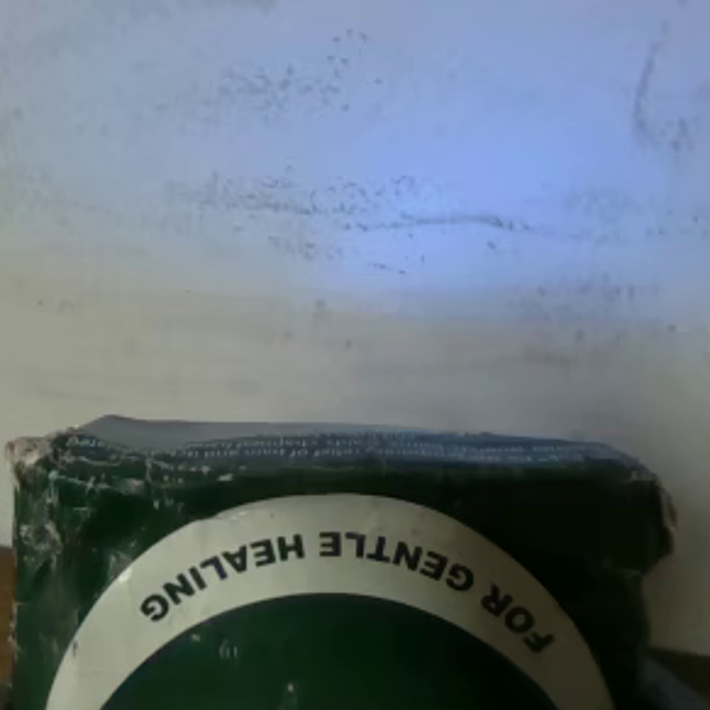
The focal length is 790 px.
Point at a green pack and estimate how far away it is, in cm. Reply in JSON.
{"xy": [333, 630], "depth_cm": 6.8}
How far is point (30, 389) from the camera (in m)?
0.230
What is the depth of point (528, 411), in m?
0.187
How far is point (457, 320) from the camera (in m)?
0.177
